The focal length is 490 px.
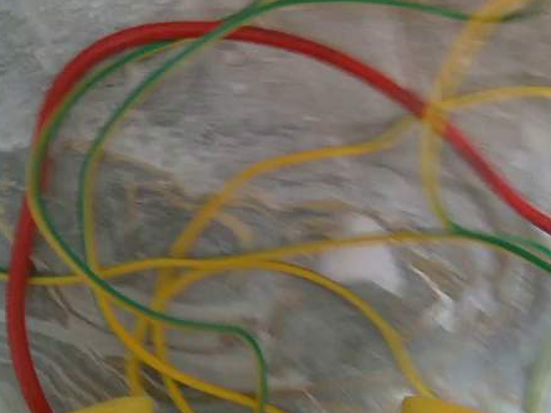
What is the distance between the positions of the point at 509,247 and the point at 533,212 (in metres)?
0.012

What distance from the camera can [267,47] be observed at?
0.111 m

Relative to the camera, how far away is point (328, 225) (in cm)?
11.3

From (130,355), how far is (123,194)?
33mm

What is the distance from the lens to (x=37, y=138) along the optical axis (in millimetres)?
94

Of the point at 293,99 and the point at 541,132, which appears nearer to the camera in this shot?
the point at 293,99

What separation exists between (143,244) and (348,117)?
0.181 ft

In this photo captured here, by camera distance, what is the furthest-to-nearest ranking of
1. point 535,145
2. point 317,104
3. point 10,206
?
point 535,145, point 317,104, point 10,206

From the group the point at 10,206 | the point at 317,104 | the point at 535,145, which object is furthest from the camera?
the point at 535,145

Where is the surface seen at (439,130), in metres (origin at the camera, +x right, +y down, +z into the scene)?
(0.041, -0.019, 0.124)

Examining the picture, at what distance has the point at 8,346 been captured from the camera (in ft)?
0.295

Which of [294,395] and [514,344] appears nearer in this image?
[294,395]

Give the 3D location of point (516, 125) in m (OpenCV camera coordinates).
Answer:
(0.064, -0.021, 0.132)

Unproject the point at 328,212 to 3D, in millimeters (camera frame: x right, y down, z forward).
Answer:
(12, 2, 113)

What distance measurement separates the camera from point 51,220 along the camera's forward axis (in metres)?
0.094

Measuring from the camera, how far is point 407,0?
12.3 centimetres

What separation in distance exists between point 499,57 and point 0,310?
13.2 cm

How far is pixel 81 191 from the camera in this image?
9.6cm

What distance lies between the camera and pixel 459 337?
0.122 metres

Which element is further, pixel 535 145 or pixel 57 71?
pixel 535 145

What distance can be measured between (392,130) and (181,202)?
0.054 metres

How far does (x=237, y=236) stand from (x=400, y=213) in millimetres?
41

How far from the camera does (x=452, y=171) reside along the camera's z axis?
12.5 cm
